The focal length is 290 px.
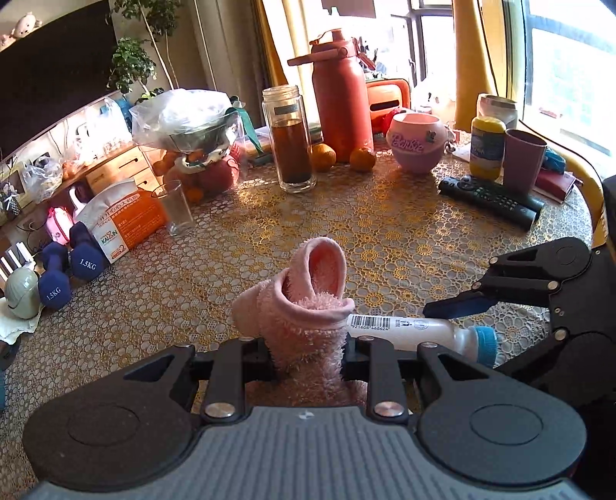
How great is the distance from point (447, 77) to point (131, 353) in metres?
3.236

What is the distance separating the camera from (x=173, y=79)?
1.393 metres

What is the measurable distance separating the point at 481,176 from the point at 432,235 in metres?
0.197

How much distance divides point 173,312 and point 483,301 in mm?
318

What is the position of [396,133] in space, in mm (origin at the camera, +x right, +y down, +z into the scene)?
(152, -206, 433)

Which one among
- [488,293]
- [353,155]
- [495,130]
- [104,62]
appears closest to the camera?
[488,293]

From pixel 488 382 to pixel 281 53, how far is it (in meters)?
1.724

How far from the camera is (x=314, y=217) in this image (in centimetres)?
41.9

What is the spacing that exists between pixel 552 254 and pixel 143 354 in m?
0.393

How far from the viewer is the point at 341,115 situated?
49.1 cm

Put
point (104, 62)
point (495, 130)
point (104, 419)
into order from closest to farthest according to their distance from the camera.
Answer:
point (104, 419) → point (495, 130) → point (104, 62)

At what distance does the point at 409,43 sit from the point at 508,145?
9.011ft

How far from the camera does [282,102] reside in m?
0.387

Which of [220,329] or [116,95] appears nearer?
[220,329]

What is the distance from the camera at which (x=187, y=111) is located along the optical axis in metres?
0.409

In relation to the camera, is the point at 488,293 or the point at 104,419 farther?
the point at 488,293

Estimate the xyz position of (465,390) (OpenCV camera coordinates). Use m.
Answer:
(0.041, 0.035, 0.060)

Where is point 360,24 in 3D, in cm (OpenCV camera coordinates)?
(44.2, -186.3, 171.7)

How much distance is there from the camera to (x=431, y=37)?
2.057 m

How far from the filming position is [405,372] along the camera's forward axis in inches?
3.60

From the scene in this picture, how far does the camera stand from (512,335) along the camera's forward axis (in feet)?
0.715

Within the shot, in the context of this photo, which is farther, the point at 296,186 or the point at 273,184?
the point at 273,184

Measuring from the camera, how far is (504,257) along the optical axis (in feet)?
0.610
